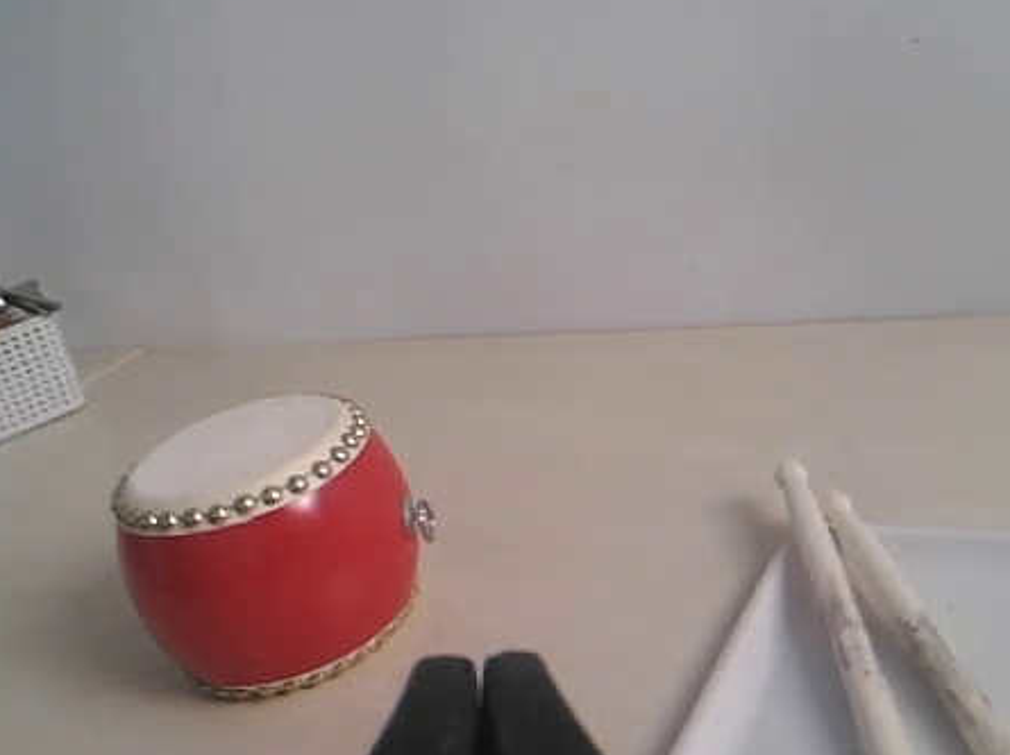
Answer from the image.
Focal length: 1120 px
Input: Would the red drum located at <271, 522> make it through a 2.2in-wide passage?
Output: No
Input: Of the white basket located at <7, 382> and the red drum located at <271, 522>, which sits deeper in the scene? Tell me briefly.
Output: The white basket, I'd say.
